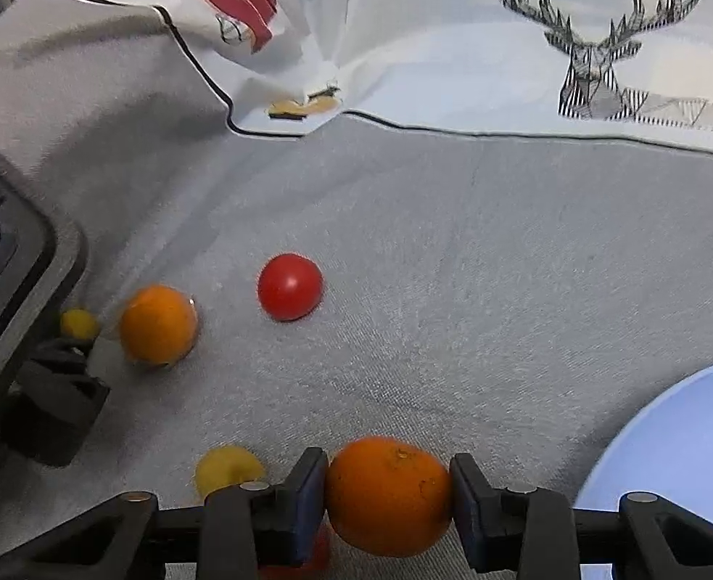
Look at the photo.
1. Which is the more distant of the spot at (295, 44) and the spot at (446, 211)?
the spot at (295, 44)
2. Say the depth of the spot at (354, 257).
29.0cm
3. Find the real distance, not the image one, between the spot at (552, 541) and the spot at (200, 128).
37.7cm
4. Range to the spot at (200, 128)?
38.2cm
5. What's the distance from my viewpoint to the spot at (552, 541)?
7.3cm
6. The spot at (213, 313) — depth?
28.7cm
